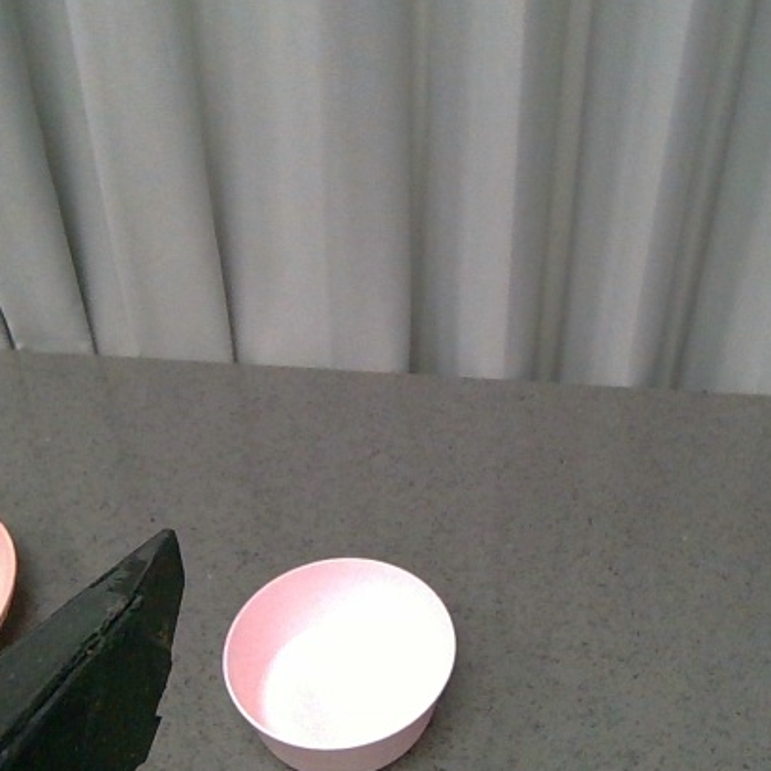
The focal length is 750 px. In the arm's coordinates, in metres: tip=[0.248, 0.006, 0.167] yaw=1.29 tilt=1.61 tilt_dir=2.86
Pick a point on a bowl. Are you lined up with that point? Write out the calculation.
Bowl: at (340, 664)
Going straight down, the gripper lands: below the image
Offset right in the image: about -0.058 m
Offset up in the image: about 0.232 m
Image right, in the arm's axes = (cos(yaw), sin(yaw)) = (cos(1.29), sin(1.29)) = (0.277, 0.961)
Image up, in the arm's axes = (-sin(yaw), cos(yaw)) = (-0.961, 0.277)
Move = offset right * image right + offset up * image up = -0.058 * (0.277, 0.961) + 0.232 * (-0.961, 0.277) = (-0.239, 0.009) m
New position = tip + move = (0.248, 0.006) + (-0.239, 0.009) = (0.009, 0.015) m
Distance to move = sqrt((-0.239)^2 + 0.009^2) = 0.239 m
Lined up (within 0.02 m)? 0.239 >= 0.02, so no
